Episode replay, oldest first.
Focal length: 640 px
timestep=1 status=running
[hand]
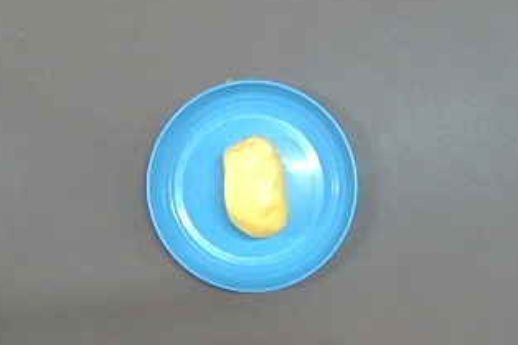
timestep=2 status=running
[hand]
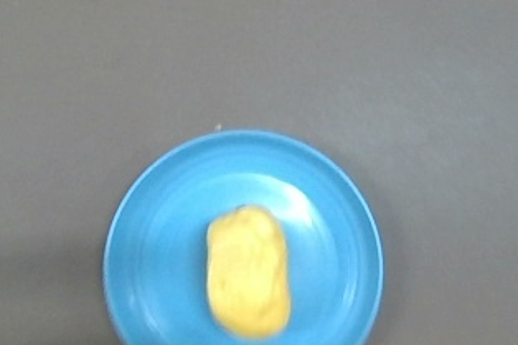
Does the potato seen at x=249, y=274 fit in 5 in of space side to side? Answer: Yes
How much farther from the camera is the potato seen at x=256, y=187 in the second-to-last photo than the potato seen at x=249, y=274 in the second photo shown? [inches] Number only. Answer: 6
